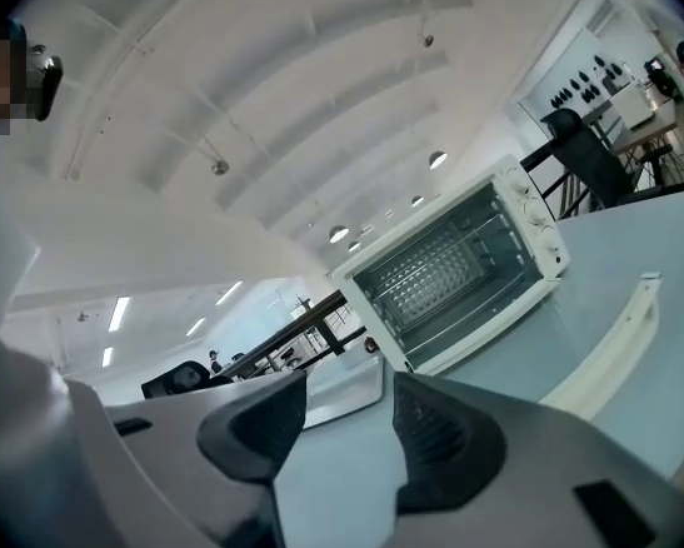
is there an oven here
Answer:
Yes
